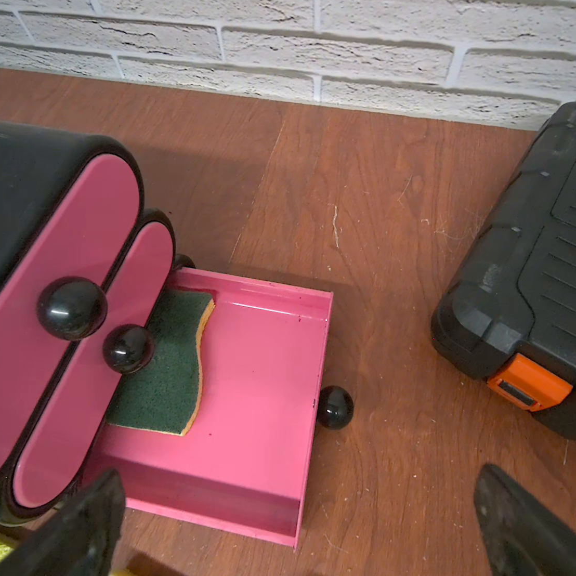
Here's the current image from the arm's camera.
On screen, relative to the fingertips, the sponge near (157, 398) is higher.
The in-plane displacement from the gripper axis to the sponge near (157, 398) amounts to 0.114 metres left and 0.106 metres down.
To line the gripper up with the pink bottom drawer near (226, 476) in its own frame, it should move 0.059 metres left and 0.155 metres down.
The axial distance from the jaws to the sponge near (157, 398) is 0.146 metres.
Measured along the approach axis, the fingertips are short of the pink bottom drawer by 0.119 metres.
